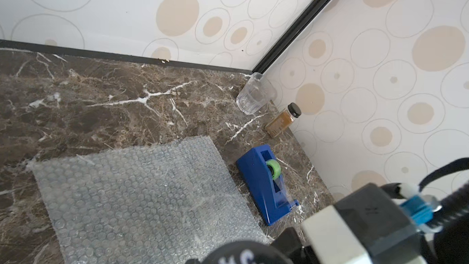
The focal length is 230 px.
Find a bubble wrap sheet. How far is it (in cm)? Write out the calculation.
Location: (144, 207)
Endpoints: (64, 261), (245, 201)
Apparent size = √((245 − 64)² + (261 − 201)²) = 191 px
Real size ≈ 30.6 cm
Distance from the camera = focal length × real size ÷ apparent size = 230 × 30.6 ÷ 191 = 36.8 cm
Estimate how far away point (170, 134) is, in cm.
44.8
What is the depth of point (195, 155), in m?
0.458
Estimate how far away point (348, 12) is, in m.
0.700
